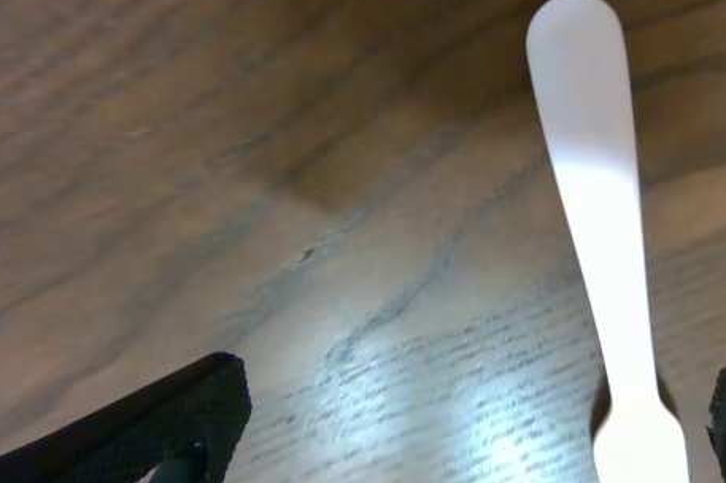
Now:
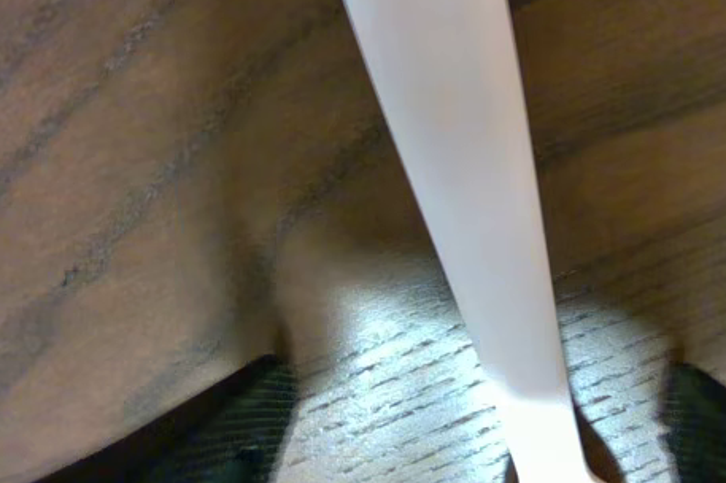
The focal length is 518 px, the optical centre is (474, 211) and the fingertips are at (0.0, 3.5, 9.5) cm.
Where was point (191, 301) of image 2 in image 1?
[389, 276]
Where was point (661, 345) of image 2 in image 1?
[705, 316]
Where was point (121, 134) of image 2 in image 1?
[364, 159]
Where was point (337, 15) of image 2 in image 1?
[520, 88]
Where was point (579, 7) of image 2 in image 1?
[666, 96]
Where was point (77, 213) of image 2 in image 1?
[321, 211]
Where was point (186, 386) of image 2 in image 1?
[372, 338]
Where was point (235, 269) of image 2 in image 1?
[425, 254]
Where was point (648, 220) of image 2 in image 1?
[699, 230]
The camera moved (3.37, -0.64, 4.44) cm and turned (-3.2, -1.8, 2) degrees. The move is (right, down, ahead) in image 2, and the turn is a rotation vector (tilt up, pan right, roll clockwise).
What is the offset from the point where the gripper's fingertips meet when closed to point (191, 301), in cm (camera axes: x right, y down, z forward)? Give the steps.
In image 1: (389, 276)
Lens distortion: small
Without the rotation = (389, 276) rotated by (3.2, 1.8, -2) degrees = (408, 249)
Parallax in x = 408 - 191 = 217 px
Pixels from centre = 408 - 474 = -66 px
Depth = (focal length * move right - pixels from centre * move ahead) / parallax = (518 * 3.37 - (-66) * 4.44) / 217 = (1745.66 - (-293.04)) / 217 = 2038.7 / 217 = 9.4 cm
Right of the camera = (x - centre x) * depth / focal length = (191 - 474) * 9.4 / 518 = -5.1 cm
Down from the camera = (y - centre y) * depth / focal length = (301 - 211) * 9.4 / 518 = 1.6 cm
From the fingertips = (right, down, depth) - fingertips = (-5.1, 1.6, 9.4) - (0.0, 3.5, 9.5) = (-5.1, -1.9, -0.1) cm
Between the fingers? no
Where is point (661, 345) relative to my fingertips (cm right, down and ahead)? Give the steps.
In image 1: (705, 316)
Lens distortion: small
Without the rotation = (705, 316) rotated by (3.2, 1.8, -2) degrees = (726, 279)
Parallax in y = 279 - 345 = -66 px
Pixels from centre = 279 - 211 = 68 px
Depth = (focal length * move down - pixels from centre * move ahead) / parallax = (518 * (-0.64) - 68 * 4.44) / (-66) = (-331.52 - 301.92) / (-66) = -633.44 / (-66) = 9.6 cm
Right of the camera = (x - centre x) * depth / focal length = (661 - 474) * 9.6 / 518 = 3.5 cm
Down from the camera = (y - centre y) * depth / focal length = (345 - 211) * 9.6 / 518 = 2.5 cm
From the fingertips = (right, down, depth) - fingertips = (3.5, 2.5, 9.6) - (0.0, 3.5, 9.5) = (3.5, -1.0, 0.1) cm
Between the fingers? maybe
